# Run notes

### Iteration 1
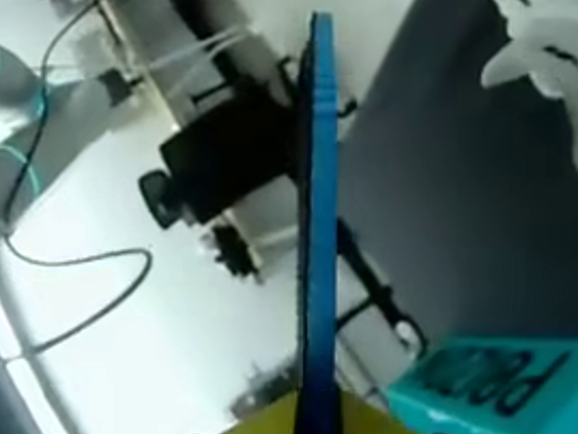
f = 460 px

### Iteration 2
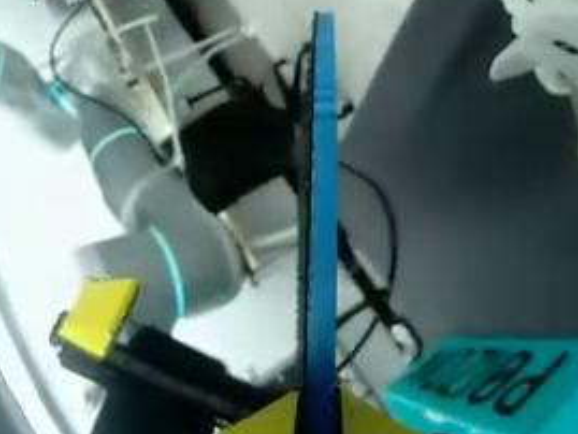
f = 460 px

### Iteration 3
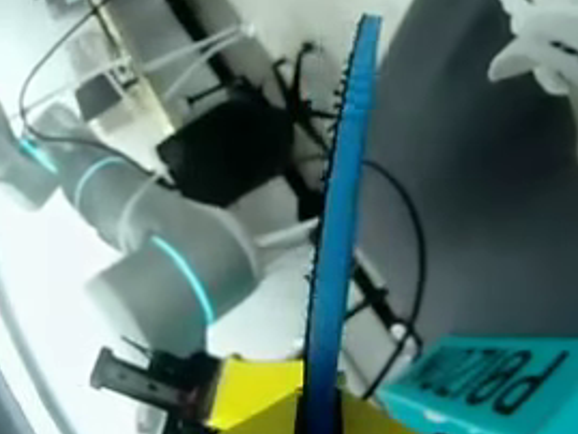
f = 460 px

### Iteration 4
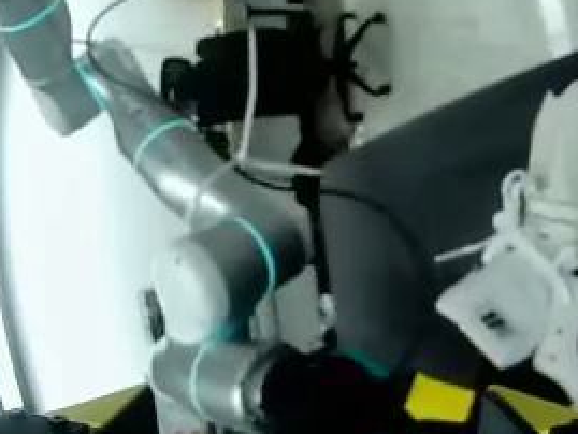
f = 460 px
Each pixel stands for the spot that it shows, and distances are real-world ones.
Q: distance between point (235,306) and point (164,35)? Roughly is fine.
Around 3.1 m
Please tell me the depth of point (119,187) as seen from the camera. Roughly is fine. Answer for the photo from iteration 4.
Around 3.0 m
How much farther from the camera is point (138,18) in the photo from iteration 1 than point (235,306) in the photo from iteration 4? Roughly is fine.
3.2 m
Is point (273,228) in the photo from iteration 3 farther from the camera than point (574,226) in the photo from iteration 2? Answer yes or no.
Yes
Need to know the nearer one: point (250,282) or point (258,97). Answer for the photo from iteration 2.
Point (258,97)
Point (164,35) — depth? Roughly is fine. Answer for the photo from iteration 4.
Around 3.1 m
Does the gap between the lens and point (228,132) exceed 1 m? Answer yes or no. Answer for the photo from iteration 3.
Yes
